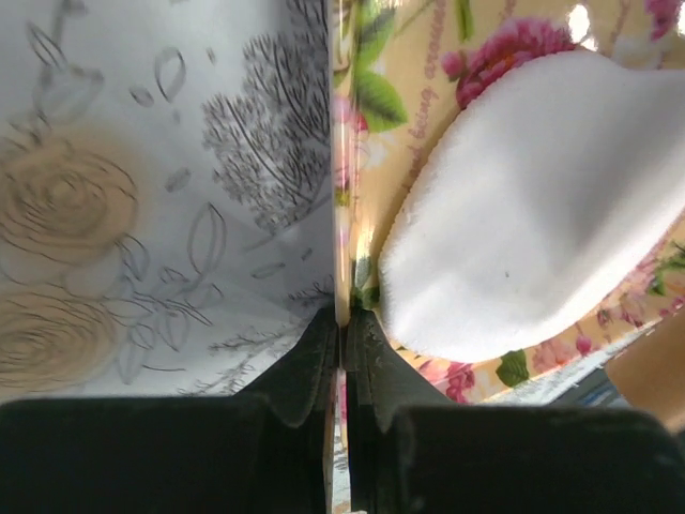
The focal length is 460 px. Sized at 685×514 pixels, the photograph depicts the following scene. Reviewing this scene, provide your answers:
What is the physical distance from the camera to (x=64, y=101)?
0.079m

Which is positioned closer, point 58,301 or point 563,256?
point 58,301

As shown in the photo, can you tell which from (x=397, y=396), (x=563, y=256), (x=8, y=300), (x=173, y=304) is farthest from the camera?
(x=563, y=256)

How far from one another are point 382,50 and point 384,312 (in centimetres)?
7.9

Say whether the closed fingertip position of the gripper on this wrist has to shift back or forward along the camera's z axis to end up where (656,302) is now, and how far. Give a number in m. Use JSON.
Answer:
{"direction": "forward", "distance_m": 0.079}

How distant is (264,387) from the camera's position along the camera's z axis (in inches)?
3.21

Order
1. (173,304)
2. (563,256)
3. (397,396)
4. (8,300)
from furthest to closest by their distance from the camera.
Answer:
(563,256), (173,304), (8,300), (397,396)

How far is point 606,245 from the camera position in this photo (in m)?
0.164

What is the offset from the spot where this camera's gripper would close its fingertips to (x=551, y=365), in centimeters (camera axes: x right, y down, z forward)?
(10.1, 3.3, 7.1)

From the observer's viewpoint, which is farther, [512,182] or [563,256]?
[563,256]

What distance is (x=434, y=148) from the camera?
118mm

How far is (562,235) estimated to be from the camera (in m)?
0.155

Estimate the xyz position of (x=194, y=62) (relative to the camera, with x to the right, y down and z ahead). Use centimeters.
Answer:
(-2.6, -3.5, 8.3)

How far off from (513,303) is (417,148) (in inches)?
3.36

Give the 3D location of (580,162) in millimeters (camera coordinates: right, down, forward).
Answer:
(72, -28, 136)

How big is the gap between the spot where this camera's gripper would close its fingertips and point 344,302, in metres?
0.023

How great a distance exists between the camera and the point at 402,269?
0.137 metres

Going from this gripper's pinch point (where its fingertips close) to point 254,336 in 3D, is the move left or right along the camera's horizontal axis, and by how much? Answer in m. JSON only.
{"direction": "left", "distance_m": 0.028}

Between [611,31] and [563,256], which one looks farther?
[563,256]

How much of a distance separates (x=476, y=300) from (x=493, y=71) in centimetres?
8.2

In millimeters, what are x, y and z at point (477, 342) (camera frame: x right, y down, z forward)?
(53, 33, 179)

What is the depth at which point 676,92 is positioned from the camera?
0.132m

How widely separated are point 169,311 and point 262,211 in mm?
37

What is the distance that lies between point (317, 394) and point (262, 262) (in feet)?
0.170

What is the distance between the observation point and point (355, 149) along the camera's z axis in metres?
0.108

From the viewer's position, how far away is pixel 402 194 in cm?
12.3
